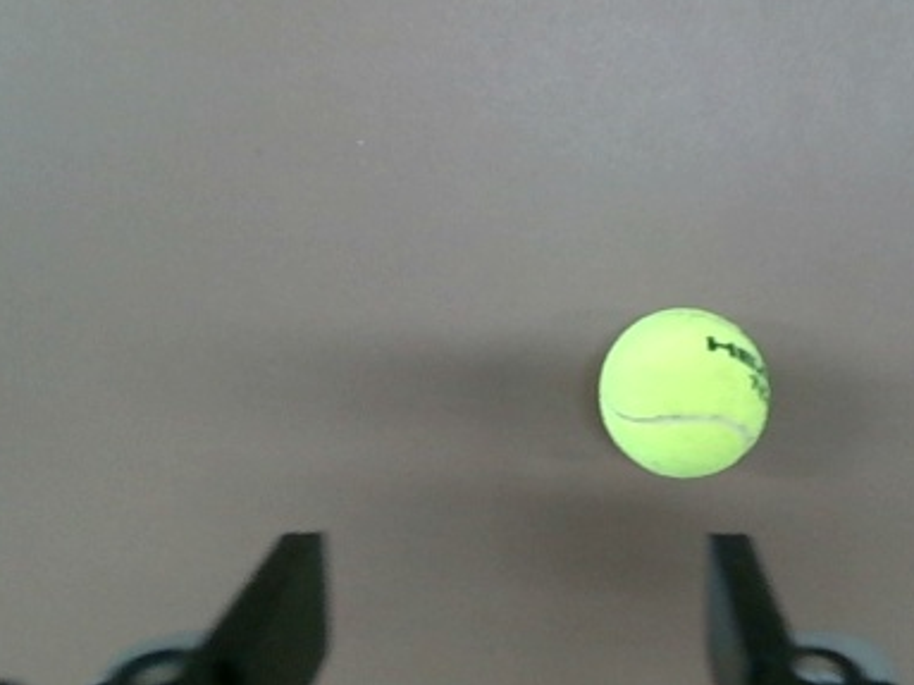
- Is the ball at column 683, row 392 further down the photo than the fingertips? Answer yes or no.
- no
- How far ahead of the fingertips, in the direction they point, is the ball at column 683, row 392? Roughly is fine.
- about 0.17 m
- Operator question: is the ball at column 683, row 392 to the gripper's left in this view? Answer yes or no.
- no
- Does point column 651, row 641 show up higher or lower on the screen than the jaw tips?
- lower
